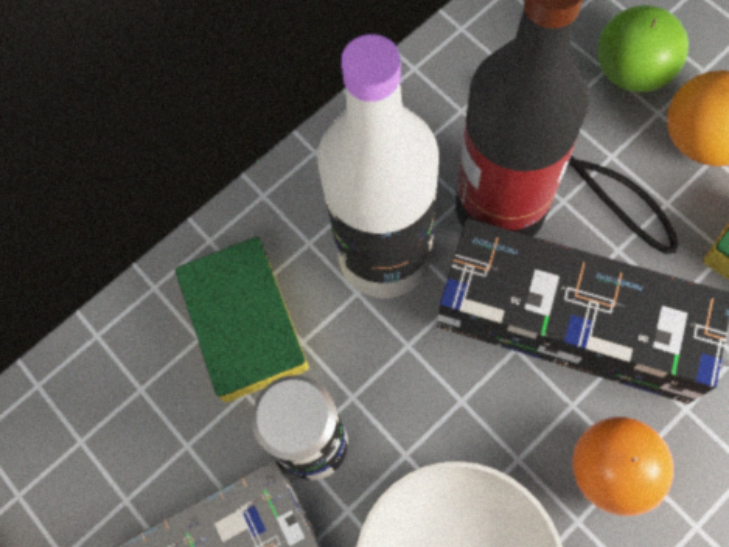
Operator: quick q: the bottle at (380, 176) under 9 inches from the cam?
A) Yes
B) No
Robot: B) No
Operator: The spot at (596, 487) and the spot at (451, 72): which is further from the camera?
A) the spot at (451, 72)
B) the spot at (596, 487)
Robot: A) the spot at (451, 72)
Operator: Estimate the true distance between the bottle at (380, 176) and the spot at (596, 487).
A) 10.6 inches
B) 6.0 inches
C) 3.4 inches
D) 1.9 inches
Robot: A) 10.6 inches
Operator: At what distance from the camera does the spot at (594, 123) appear?
A) 63.8 inches
B) 6.8 inches
C) 14.3 inches
D) 30.2 inches
Robot: D) 30.2 inches
Operator: Where along the depth axis is the spot at (477, 255), counting from the camera?
A) 26.1 inches
B) 39.7 inches
Robot: A) 26.1 inches
Operator: How far is the spot at (443, 179) from where the picture was taken?
A) 4.9 inches
B) 8.9 inches
C) 16.3 inches
D) 29.8 inches
Robot: D) 29.8 inches
